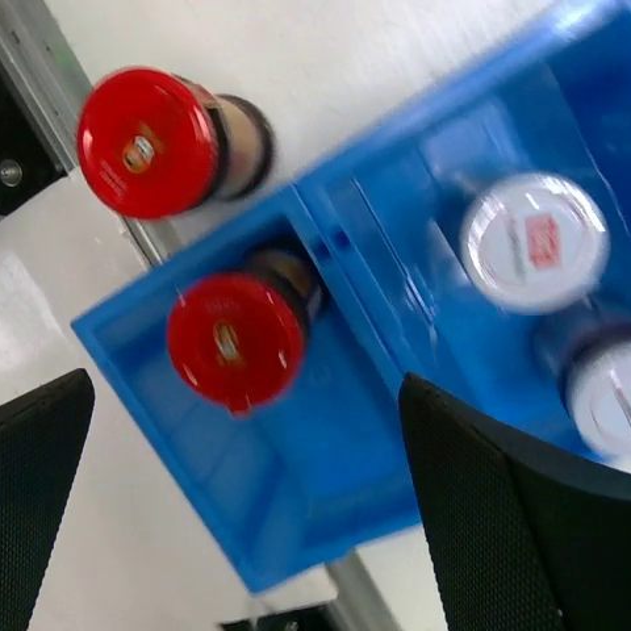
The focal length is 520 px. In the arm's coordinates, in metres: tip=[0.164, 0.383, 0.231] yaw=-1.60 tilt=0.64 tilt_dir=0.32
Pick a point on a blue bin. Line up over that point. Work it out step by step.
Blue bin: at (296, 483)
Spot straight below the gripper: (337, 258)
Offset right in the picture ≈ -0.025 m
Offset up in the picture ≈ -0.184 m
Picture right, in the arm's axes = (cos(yaw), sin(yaw)) = (cos(-1.60), sin(-1.60)) = (-0.029, -1.000)
Picture up, in the arm's axes = (-sin(yaw), cos(yaw)) = (1.000, -0.029)
Move = offset right · picture right + offset up · picture up = -0.025 · (-0.029, -1.000) + (-0.184) · (1.000, -0.029) = (-0.183, 0.030) m
Goal = tip + move = (0.164, 0.383) + (-0.183, 0.030) = (-0.019, 0.413) m
Length of the move = √((-0.183)² + 0.030²) = 0.185 m
Already lined up (within 0.02 m)? 0.185 ≥ 0.02, so no
